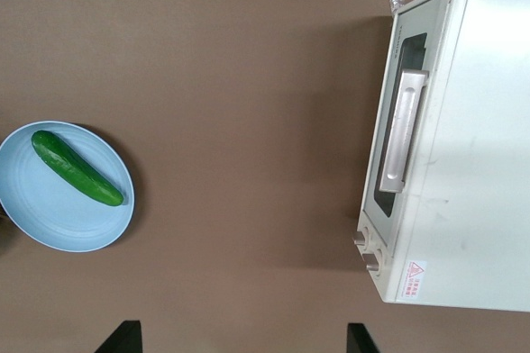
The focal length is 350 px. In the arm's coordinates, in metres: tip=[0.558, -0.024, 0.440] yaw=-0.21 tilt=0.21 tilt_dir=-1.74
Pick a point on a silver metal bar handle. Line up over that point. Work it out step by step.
Silver metal bar handle: at (414, 79)
Going straight down, the gripper lands at: (264, 147)
Error right in the image ≈ 0.160 m
Error up in the image ≈ 0.103 m
Image right, in the arm's axes = (cos(yaw), sin(yaw)) = (cos(-0.21), sin(-0.21)) = (0.978, -0.208)
Image up, in the arm's axes = (-sin(yaw), cos(yaw)) = (0.208, 0.978)
Move = error right × image right + error up × image up = 0.160 × (0.978, -0.208) + 0.103 × (0.208, 0.978) = (0.178, 0.067) m
Target = tip + move = (0.558, -0.024) + (0.178, 0.067) = (0.736, 0.043) m
Distance to move = √(0.178² + 0.067²) = 0.190 m
Already lined up (within 0.02 m)? 0.190 ≥ 0.02, so no
